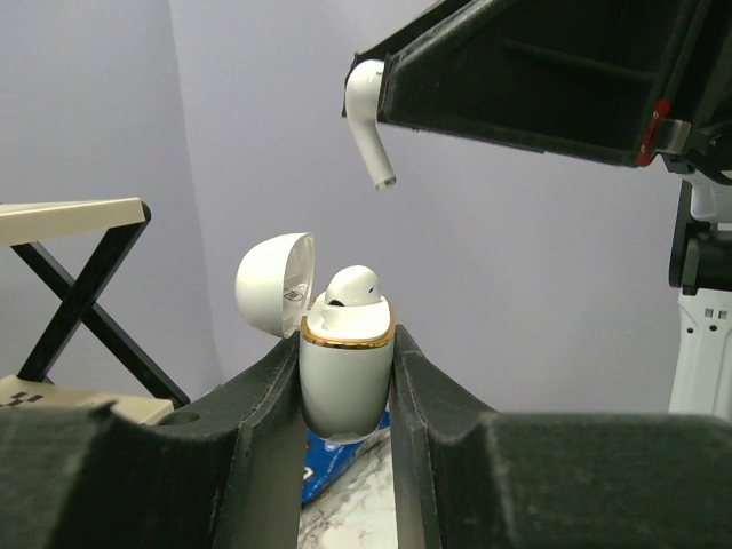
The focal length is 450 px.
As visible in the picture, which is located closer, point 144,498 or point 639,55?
point 144,498

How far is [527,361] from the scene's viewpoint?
0.737 m

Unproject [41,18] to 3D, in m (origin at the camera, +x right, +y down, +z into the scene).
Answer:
(-0.457, -0.364, 0.619)

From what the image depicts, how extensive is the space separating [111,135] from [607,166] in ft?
2.509

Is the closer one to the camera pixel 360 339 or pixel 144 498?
pixel 144 498

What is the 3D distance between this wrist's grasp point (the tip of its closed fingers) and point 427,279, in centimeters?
62.3

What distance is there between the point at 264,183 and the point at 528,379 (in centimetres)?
58.1

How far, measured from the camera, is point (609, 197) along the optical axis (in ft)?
2.082

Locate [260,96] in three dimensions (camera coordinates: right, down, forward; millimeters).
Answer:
(-193, -325, 789)

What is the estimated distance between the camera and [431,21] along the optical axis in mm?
126

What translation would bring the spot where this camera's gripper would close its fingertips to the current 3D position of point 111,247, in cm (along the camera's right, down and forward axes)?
(-24.5, -5.0, 28.4)

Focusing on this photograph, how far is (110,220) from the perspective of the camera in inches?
14.73

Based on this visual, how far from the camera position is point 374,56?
0.122 m

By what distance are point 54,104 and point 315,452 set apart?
0.632m

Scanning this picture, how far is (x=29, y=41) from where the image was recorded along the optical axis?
23.85 inches

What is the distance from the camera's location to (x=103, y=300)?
2.366 ft

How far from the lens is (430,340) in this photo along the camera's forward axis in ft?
2.589

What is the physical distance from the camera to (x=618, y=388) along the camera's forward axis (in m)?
0.697

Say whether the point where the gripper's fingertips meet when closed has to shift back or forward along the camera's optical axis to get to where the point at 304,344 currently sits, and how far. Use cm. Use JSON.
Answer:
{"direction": "back", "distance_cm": 3.8}

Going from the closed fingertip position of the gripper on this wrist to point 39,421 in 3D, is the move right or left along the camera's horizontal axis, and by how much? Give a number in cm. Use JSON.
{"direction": "left", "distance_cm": 1.9}

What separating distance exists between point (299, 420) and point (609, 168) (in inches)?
25.83

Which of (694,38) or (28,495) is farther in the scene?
(694,38)

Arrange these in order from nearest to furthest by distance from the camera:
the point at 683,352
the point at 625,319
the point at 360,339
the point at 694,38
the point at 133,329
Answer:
the point at 360,339 < the point at 694,38 < the point at 683,352 < the point at 625,319 < the point at 133,329

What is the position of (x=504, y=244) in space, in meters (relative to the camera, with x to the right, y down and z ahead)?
(0.213, -0.056, 0.702)

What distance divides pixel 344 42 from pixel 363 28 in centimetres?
3.7

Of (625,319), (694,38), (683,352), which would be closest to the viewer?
(694,38)

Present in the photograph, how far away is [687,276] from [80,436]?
1.689 feet
